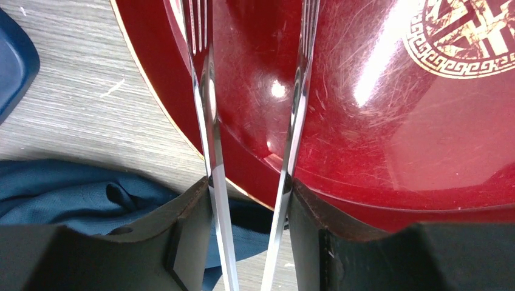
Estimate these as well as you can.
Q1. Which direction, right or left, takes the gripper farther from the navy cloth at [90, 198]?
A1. right

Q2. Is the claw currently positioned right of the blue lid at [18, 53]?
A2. Yes

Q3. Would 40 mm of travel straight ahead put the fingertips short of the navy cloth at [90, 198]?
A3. No

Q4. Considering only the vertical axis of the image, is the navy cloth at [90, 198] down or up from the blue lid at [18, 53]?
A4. down

